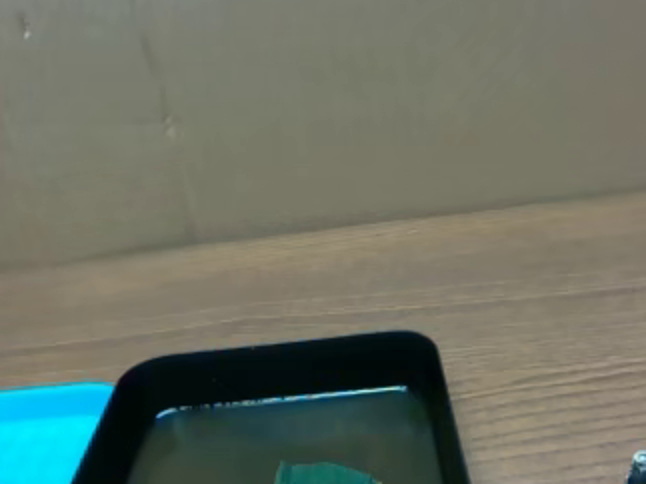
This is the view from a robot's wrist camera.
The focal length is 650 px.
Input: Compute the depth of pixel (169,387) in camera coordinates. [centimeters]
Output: 39.9 centimeters.
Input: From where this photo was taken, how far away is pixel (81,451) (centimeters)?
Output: 38.6 centimeters.
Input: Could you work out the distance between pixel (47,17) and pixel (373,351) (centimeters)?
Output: 40.9 centimeters.
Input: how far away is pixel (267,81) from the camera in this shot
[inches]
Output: 22.8 inches.
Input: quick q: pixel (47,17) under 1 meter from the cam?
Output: Yes.
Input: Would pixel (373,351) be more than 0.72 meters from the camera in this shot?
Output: No.
